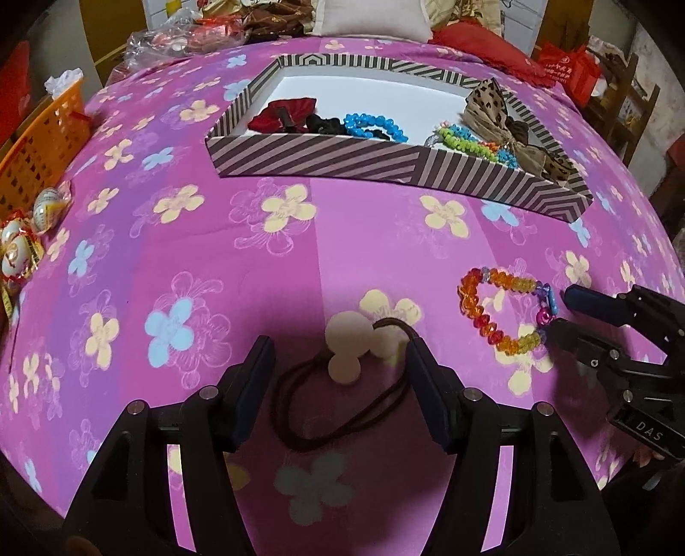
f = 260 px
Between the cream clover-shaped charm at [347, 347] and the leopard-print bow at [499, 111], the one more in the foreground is the cream clover-shaped charm.
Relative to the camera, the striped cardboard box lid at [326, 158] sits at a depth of 6 inches.
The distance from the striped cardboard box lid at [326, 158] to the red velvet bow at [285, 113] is 3 inches.
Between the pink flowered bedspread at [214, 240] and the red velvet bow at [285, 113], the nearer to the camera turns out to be the pink flowered bedspread.
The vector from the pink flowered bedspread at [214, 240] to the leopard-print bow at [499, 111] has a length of 11 inches.
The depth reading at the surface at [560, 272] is 6 inches.
